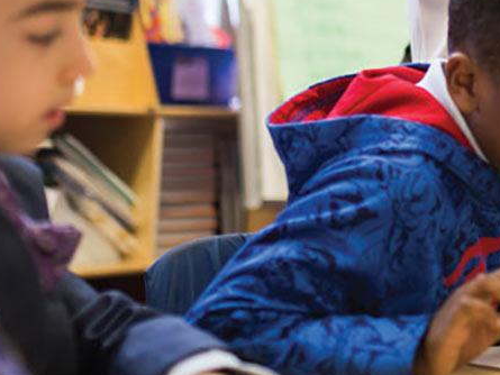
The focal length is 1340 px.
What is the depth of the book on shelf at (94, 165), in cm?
281.4
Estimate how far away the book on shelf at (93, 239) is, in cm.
278.5
